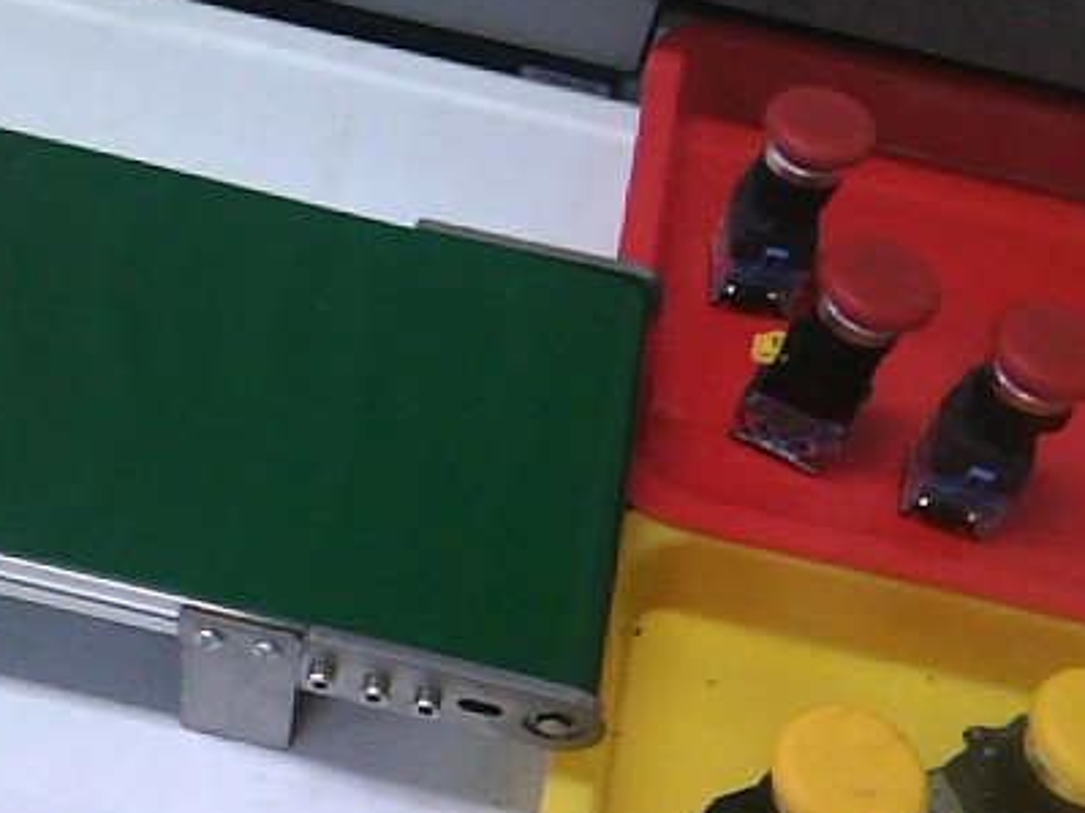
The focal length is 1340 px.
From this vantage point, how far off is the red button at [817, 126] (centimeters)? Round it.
45 cm

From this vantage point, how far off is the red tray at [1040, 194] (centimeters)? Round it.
56 cm

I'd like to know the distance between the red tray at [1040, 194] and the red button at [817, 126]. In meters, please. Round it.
0.17 m

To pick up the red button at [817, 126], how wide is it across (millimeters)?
35 mm

